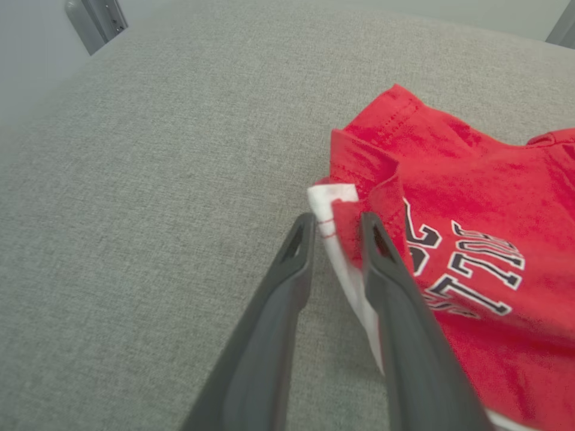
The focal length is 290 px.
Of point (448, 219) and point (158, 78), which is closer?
point (448, 219)

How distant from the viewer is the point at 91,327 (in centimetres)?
14.4

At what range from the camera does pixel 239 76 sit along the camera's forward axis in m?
0.230

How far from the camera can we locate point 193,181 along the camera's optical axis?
0.177m

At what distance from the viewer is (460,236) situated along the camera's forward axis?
0.374 ft

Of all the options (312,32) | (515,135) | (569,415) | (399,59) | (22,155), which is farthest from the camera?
(312,32)

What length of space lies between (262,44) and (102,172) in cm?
16.7

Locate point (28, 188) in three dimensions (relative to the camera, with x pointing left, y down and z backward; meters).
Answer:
(0.154, -0.016, -0.187)

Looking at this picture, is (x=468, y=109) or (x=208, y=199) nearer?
(x=208, y=199)

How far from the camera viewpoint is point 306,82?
0.724ft

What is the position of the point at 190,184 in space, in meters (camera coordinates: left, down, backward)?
(0.055, -0.018, -0.176)

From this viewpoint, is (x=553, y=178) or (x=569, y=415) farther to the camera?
(x=553, y=178)

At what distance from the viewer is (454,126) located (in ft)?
0.452

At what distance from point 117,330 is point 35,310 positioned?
44mm

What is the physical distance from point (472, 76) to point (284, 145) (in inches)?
6.80

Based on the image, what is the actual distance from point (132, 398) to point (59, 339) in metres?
0.046

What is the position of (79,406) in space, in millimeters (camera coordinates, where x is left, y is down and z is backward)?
(87, 80, -130)

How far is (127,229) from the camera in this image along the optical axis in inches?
6.49

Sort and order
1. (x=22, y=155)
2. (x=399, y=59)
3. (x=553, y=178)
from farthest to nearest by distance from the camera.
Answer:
1. (x=399, y=59)
2. (x=22, y=155)
3. (x=553, y=178)

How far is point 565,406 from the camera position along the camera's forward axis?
101 millimetres

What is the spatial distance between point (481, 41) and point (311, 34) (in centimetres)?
17.0

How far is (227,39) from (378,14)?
0.164 meters

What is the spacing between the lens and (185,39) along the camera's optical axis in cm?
27.0
